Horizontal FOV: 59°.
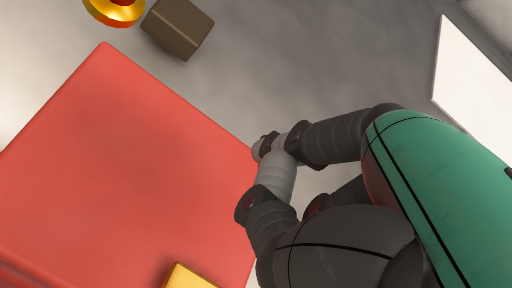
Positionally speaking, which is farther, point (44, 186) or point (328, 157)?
point (44, 186)

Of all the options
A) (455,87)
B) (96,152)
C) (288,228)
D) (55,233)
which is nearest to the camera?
(288,228)

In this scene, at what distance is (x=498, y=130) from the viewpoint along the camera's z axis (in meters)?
0.686

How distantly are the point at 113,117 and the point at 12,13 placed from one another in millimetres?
144

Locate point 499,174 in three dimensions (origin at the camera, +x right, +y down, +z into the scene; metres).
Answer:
(0.054, 0.007, 0.101)

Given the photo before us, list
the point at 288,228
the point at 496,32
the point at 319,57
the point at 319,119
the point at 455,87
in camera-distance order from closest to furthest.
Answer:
the point at 288,228 < the point at 319,119 < the point at 319,57 < the point at 455,87 < the point at 496,32

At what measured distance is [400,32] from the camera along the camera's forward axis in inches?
25.45

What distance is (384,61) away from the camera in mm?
591

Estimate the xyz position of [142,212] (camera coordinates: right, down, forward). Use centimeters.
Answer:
(-6.1, 3.7, 24.3)

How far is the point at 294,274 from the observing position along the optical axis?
0.114 metres

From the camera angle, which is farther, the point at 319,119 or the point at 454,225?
the point at 319,119

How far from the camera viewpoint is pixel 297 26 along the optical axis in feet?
1.688

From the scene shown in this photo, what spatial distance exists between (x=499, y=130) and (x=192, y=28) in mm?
527

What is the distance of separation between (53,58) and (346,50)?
0.343m

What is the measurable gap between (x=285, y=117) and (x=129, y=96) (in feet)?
0.677

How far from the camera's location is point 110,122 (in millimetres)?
253

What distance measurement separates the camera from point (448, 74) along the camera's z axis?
0.666 metres

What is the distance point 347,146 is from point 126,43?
0.900 feet

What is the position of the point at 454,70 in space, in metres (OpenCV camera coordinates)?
(0.299, -0.111, 0.682)

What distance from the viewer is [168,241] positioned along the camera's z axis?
0.244 metres

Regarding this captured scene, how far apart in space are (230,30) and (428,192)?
0.378 meters

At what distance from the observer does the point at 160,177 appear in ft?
0.843

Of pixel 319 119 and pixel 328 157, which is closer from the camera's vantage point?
pixel 328 157
